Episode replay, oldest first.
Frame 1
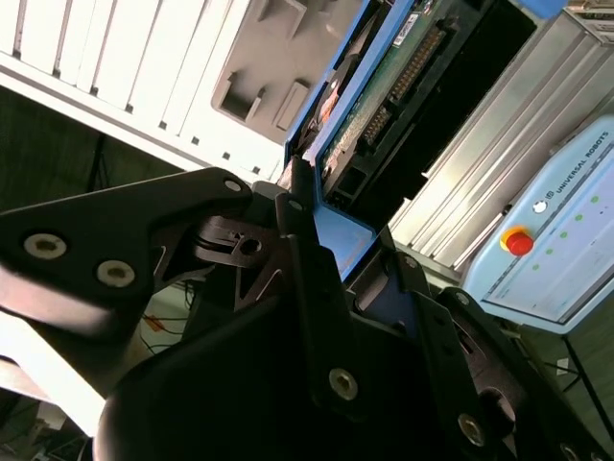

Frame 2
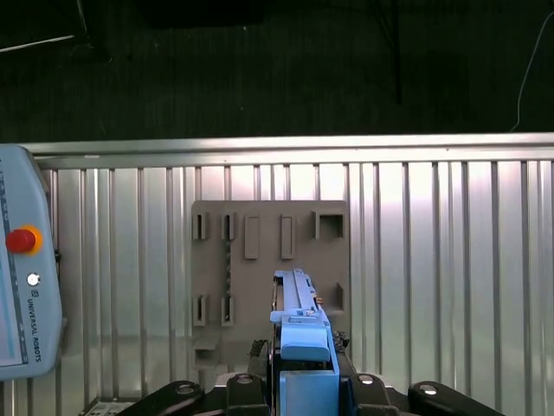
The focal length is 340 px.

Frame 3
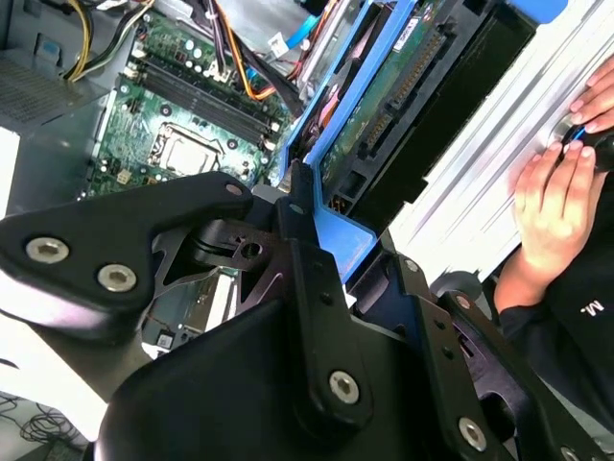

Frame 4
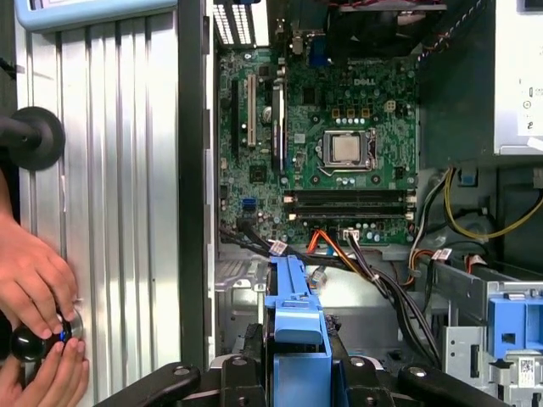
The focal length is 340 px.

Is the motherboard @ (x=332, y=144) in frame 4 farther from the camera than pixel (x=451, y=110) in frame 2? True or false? False
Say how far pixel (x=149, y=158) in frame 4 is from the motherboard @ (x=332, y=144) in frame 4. 237 mm
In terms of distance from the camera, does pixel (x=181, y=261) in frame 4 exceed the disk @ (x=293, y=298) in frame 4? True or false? True
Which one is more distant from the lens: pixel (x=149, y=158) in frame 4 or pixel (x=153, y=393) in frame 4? Pixel (x=149, y=158) in frame 4
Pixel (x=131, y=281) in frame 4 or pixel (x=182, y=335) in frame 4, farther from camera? Pixel (x=131, y=281) in frame 4
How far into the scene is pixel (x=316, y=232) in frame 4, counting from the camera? 392 mm
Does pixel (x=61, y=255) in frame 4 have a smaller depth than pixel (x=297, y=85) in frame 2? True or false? True
